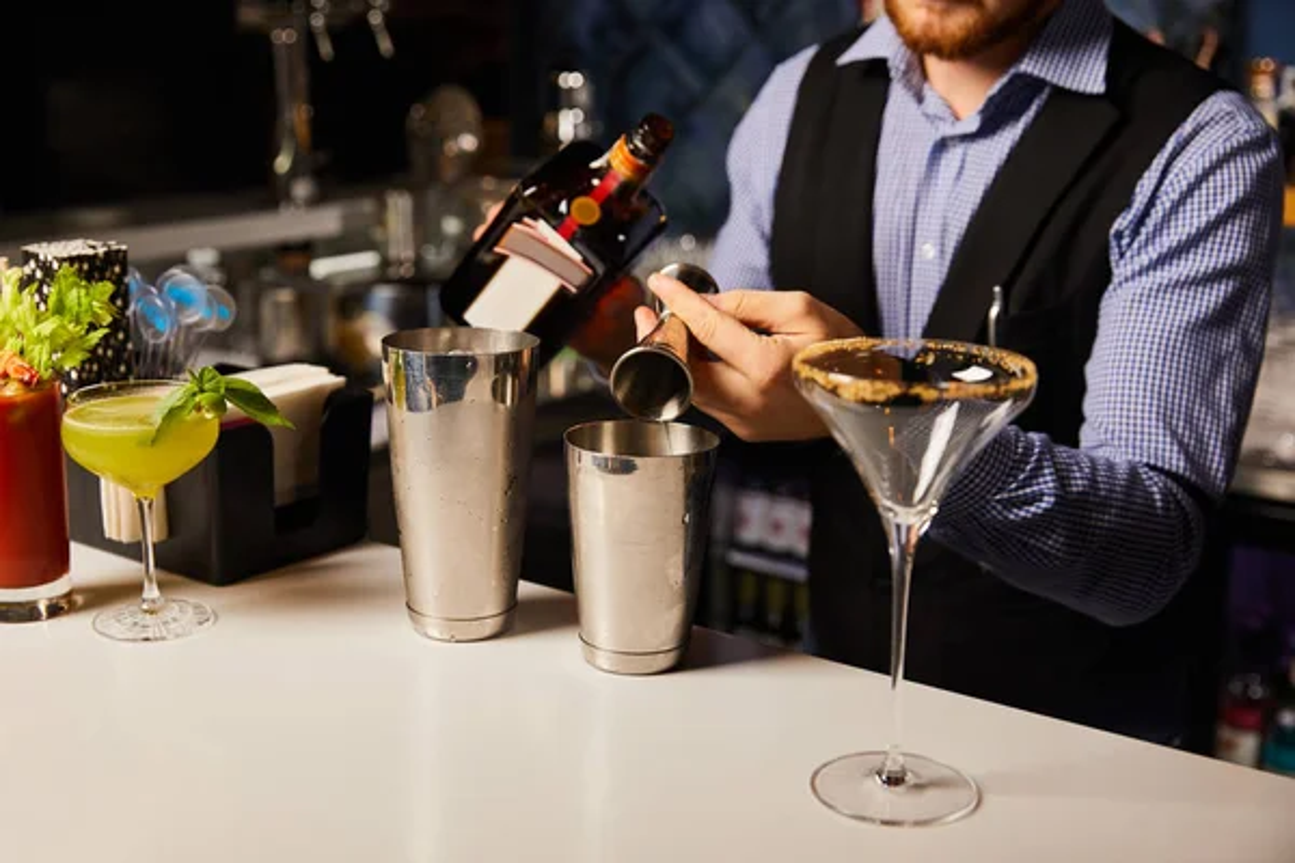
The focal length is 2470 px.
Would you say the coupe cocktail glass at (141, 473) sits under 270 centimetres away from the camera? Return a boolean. true
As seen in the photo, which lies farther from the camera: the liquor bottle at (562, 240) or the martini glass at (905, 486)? the liquor bottle
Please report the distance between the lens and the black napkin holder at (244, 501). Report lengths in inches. roughly 55.9 inches
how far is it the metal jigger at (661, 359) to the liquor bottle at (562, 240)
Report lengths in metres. roughly 0.193 metres
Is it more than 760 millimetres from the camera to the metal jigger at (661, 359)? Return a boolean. true
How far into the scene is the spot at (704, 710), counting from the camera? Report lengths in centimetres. roughly 125.3 centimetres
